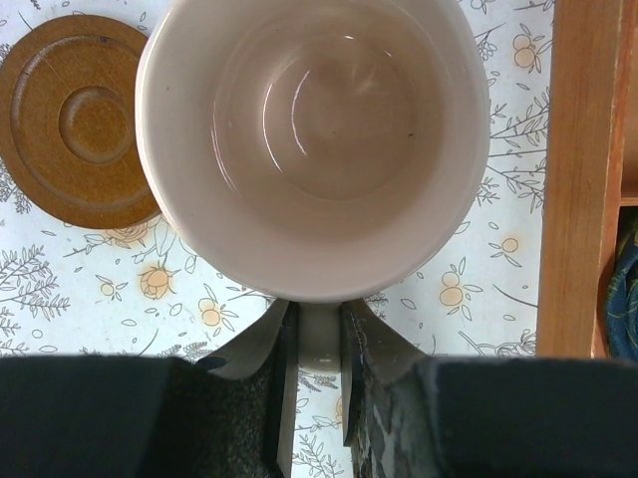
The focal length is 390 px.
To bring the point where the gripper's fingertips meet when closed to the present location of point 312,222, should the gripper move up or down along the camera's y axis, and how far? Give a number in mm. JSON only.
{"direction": "up", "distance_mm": 25}

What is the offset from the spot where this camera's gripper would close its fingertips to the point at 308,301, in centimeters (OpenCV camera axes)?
(-0.3, -0.3, -4.4)

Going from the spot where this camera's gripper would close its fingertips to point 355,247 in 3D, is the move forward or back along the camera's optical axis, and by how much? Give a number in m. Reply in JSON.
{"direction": "back", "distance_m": 0.035}

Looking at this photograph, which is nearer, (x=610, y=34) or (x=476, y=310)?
(x=610, y=34)

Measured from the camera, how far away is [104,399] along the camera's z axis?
0.032m

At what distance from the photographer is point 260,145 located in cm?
13.3

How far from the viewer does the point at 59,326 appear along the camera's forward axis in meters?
0.234

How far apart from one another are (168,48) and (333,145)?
61mm

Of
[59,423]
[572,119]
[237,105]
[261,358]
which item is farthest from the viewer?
[572,119]

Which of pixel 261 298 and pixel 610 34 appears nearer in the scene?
pixel 610 34

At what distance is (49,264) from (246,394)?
0.239 metres

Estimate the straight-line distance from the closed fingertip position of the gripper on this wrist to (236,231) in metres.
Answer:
0.049

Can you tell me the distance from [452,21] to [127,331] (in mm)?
230

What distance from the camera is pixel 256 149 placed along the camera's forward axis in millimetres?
132

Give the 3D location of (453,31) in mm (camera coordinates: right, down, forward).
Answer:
(31, -51, 92)

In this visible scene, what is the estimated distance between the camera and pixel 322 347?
0.407 feet

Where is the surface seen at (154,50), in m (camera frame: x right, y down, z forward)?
(-0.040, -0.046, 0.091)

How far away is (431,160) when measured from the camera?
0.114 m

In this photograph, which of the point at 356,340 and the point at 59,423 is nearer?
the point at 59,423

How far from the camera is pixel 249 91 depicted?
12.6cm

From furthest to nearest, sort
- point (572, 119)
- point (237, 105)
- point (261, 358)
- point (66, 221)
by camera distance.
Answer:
point (66, 221) > point (572, 119) > point (237, 105) > point (261, 358)

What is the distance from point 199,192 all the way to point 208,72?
0.111ft

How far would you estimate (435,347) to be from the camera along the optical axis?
8.86 inches

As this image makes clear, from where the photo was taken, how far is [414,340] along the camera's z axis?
22.5cm

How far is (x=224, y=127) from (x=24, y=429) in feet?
0.340

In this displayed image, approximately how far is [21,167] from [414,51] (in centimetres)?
21.3

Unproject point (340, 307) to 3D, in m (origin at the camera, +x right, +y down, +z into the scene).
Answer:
(0.005, 0.019, 0.118)
